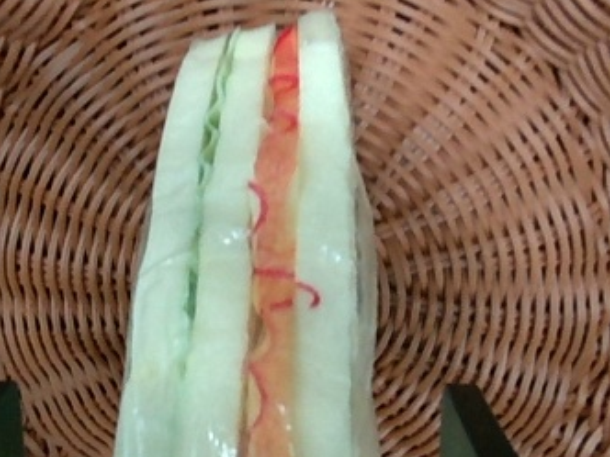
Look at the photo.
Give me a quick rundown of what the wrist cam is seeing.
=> A wrapped, layered sandwich with pale bread and green and orange-red fillings lies on brown woven wicker. Dark gripper tips show at the lower left and lower right edges.
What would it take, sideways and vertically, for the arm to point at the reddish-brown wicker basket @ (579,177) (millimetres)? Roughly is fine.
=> Right by 104 mm, up by 38 mm
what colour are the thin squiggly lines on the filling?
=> Red
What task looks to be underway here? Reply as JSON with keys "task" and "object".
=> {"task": "likely picking up or placing", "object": "wrapped sandwich"}
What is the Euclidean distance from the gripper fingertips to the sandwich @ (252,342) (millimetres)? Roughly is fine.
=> 24 mm
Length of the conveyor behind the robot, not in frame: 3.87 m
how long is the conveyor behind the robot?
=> The conveyor is 3.87 m long.
